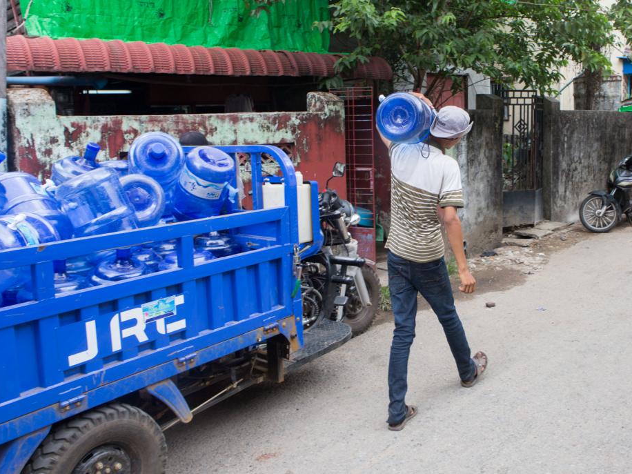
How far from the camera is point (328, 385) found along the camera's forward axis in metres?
4.98

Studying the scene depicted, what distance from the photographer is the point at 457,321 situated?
14.7 feet

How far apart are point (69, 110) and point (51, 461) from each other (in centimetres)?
571

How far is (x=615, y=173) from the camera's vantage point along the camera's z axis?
10959 millimetres

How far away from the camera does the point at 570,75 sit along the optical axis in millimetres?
16811

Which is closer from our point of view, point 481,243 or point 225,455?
point 225,455

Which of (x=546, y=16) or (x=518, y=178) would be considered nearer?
(x=546, y=16)

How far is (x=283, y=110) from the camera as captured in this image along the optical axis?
9.98m

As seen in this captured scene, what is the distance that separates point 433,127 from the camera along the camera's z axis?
4.21 m

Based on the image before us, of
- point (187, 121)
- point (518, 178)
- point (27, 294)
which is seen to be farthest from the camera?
point (518, 178)

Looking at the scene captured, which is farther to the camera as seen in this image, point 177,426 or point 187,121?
point 187,121

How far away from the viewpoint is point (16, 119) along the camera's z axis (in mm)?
5489

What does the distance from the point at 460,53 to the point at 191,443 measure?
5.76 metres

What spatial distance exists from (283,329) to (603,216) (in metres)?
8.07

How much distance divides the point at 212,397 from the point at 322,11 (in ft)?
20.2

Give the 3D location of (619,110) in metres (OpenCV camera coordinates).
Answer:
(6.12, -2.55, 13.55)

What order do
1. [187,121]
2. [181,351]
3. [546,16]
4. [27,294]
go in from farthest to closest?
[546,16] → [187,121] → [181,351] → [27,294]

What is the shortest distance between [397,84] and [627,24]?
122 inches

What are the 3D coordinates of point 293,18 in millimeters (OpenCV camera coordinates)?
(-286, -2791, 8611)

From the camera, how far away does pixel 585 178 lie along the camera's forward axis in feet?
39.0

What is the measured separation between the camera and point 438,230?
4.28 meters

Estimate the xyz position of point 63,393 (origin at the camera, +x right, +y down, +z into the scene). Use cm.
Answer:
(-112, 70, 300)

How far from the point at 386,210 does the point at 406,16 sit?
2.63 m
